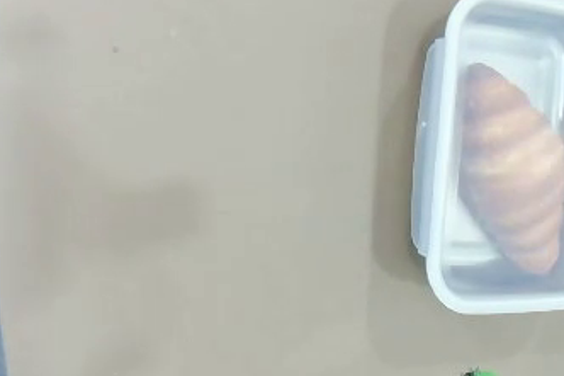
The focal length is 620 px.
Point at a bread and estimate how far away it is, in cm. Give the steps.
Position in the image: (517, 169)
Opposite edges: (513, 262), (517, 87)
Size in pixels = √((517 - 513)² + (262 - 87)²) = 175 px
True size ≈ 12.3 cm
Depth = focal length × true size / size in pixels = 620 × 12.3 / 175 = 43.6 cm
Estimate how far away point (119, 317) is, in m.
0.380
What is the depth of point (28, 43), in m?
0.335
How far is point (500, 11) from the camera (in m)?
0.378
